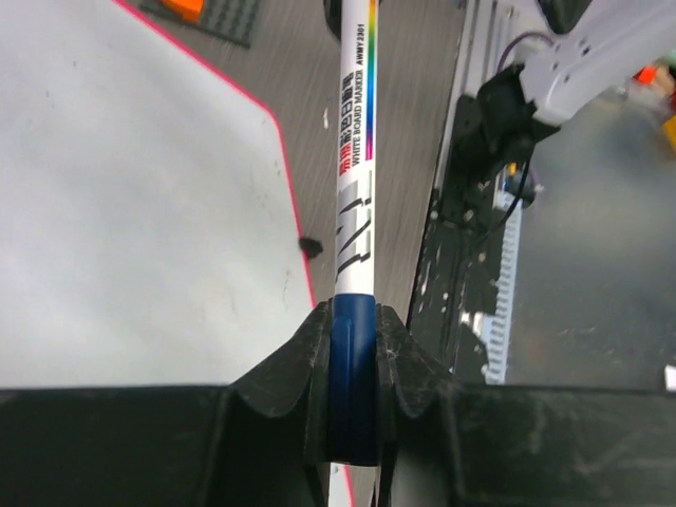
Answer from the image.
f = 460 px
nearest pick (the spot at pixel (201, 89), the marker at (355, 190)) - the marker at (355, 190)
the marker at (355, 190) to the spot at pixel (454, 365) dist - 43.2 centimetres
the spot at pixel (590, 133) vs the spot at pixel (475, 220) farther - the spot at pixel (590, 133)
the spot at pixel (563, 243) depth (from camera) - 60.6 centimetres
